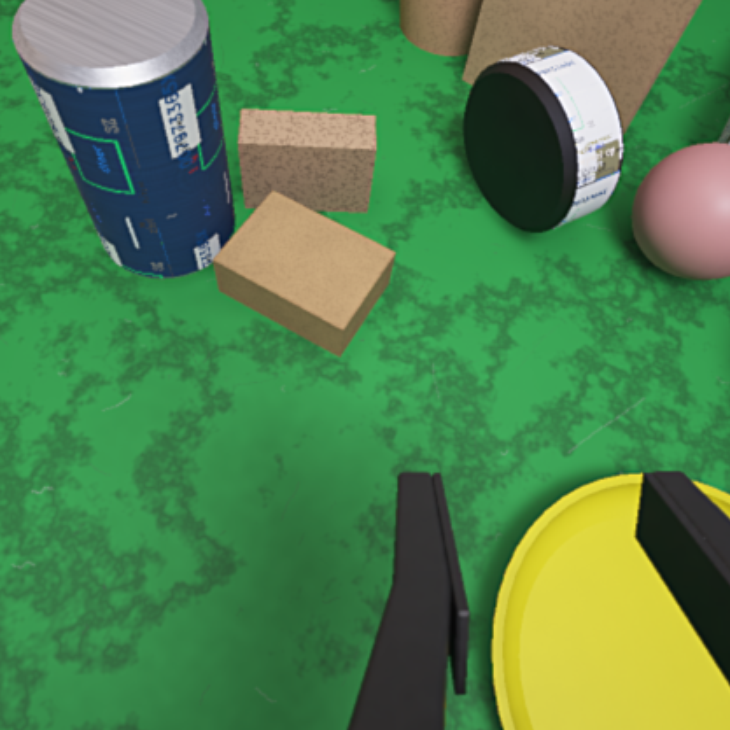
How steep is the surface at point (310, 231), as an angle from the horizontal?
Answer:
0°.
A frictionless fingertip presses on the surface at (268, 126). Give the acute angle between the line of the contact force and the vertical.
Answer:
0°.
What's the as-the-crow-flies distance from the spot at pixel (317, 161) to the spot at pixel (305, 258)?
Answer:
5.1 cm.
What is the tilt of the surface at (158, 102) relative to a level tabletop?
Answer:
90°.
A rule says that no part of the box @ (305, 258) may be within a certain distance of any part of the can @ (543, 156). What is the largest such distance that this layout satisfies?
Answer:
7.3 cm.
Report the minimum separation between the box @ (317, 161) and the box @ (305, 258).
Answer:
1.0 cm.
